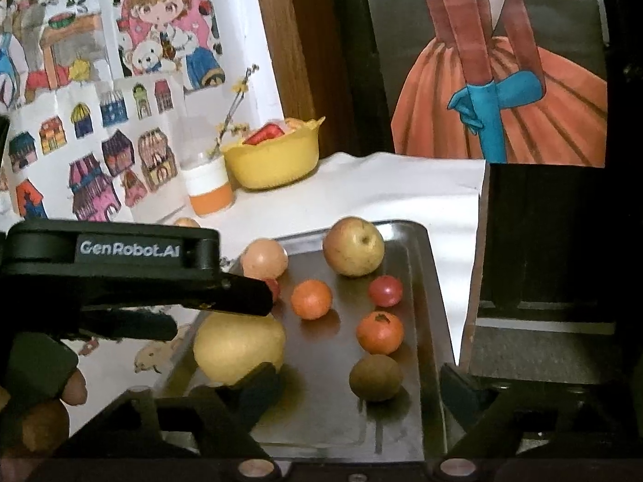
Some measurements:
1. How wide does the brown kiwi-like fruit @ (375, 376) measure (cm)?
3.0 cm
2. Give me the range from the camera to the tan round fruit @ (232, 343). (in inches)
7.7 in
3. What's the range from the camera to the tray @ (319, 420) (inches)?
7.5 in
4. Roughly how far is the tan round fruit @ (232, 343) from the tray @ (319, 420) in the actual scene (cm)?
6.9 cm
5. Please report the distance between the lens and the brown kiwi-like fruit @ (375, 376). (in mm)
183 mm
